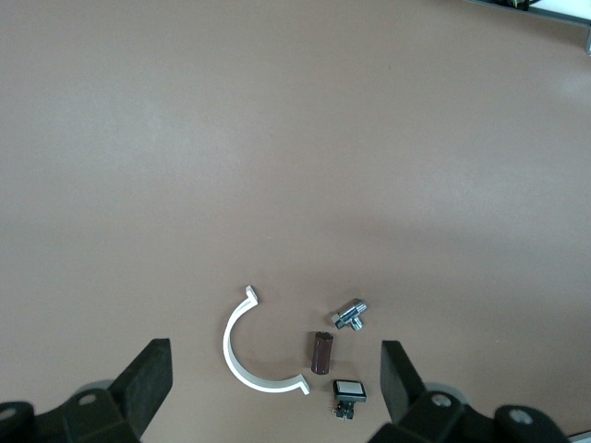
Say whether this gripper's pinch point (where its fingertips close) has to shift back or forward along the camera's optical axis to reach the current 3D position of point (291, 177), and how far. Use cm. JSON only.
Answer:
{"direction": "forward", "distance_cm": 38.9}

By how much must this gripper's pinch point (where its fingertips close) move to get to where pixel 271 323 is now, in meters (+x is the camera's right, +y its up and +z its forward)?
(-0.033, -0.097, 0.417)

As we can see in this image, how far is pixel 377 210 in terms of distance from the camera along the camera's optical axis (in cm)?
56.8

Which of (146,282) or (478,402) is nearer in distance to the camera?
(146,282)

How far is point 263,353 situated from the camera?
0.587 m

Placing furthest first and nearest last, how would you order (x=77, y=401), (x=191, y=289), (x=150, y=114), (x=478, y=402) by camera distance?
(x=478, y=402), (x=191, y=289), (x=150, y=114), (x=77, y=401)

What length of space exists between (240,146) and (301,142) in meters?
0.093

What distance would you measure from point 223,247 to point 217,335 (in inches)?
5.70

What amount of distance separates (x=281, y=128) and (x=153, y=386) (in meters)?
0.460

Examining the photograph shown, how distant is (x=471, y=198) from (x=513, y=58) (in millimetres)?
224

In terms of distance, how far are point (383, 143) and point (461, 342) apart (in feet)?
1.187

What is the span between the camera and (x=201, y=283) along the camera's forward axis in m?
0.566

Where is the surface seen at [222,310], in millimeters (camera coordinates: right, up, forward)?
(-122, -136, 573)

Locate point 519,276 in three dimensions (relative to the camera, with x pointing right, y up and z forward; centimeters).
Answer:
(37.2, -8.6, 59.8)

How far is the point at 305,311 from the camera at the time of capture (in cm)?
58.2

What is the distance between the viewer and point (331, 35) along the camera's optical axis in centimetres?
53.0

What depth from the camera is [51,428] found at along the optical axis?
0.100 meters

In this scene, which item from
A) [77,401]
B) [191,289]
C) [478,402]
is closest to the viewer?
[77,401]

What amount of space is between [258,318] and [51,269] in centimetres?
32.9

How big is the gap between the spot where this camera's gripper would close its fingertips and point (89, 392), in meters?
0.079

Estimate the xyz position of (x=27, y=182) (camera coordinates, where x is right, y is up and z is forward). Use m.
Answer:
(-0.406, 0.065, 0.531)

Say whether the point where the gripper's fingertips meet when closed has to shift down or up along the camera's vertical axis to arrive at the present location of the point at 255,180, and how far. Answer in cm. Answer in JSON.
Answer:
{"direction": "up", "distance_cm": 13.1}

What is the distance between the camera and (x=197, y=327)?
574 millimetres

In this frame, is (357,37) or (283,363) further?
(283,363)

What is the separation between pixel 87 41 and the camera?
1.676ft

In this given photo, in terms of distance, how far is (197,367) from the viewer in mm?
583

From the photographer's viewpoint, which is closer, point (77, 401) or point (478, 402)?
point (77, 401)
